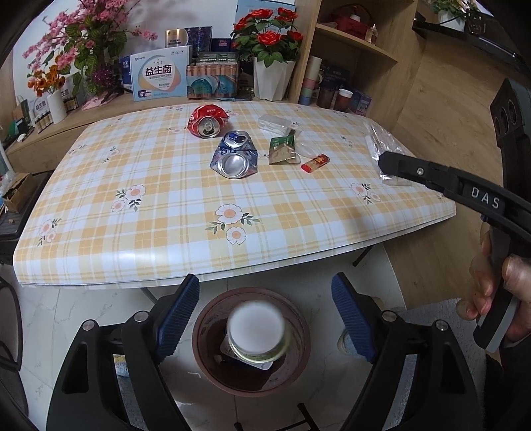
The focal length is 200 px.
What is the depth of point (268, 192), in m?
0.34
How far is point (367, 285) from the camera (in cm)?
79.1
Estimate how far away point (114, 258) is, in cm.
22.2
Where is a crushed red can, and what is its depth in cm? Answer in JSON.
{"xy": [207, 121], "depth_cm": 39.6}
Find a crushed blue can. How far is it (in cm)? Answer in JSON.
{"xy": [235, 159], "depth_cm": 34.6}
